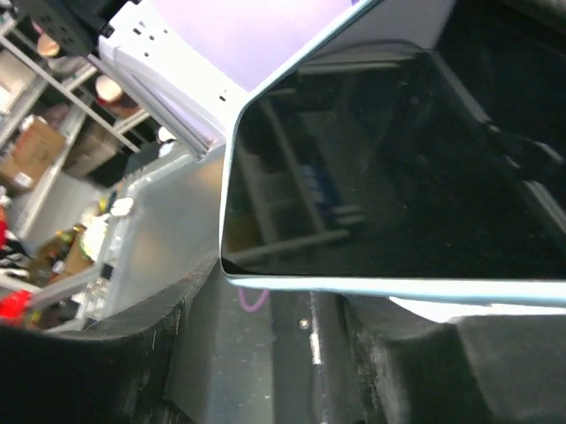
Would you say point (148, 64) or point (213, 171) is farther from the camera? Answer: point (213, 171)
Distance of point (118, 103) from camera < 500 cm? Answer: yes
What distance is point (261, 79) from the camera at? Answer: 67.7 cm
Estimate depth: point (52, 98). Answer: 222.9 cm
quick check: point (103, 269) or point (179, 52) closer to cam? Answer: point (179, 52)
